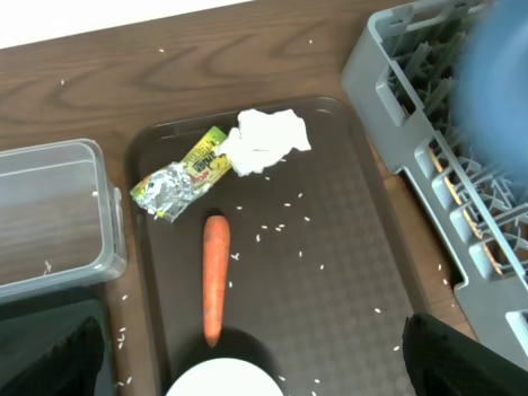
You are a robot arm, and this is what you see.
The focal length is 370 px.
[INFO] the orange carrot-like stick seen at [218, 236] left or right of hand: left
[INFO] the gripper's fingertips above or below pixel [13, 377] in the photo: above
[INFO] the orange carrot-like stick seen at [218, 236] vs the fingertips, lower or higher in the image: higher
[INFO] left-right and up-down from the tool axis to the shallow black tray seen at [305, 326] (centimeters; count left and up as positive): -5.5, -22.2
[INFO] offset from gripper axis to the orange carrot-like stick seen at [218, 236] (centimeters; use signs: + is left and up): 3.9, -13.4
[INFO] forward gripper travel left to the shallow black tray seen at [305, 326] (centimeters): 22.7
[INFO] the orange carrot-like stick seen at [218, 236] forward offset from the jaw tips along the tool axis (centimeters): 27.0
